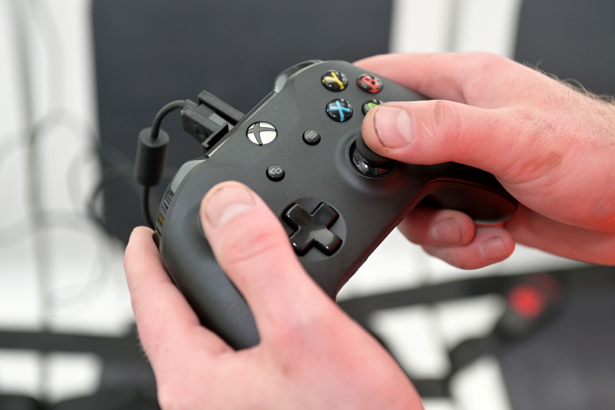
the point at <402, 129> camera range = 26cm
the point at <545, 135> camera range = 29cm
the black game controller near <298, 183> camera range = 27cm
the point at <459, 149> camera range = 27cm
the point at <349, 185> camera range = 27cm
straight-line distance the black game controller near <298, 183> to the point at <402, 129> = 5cm
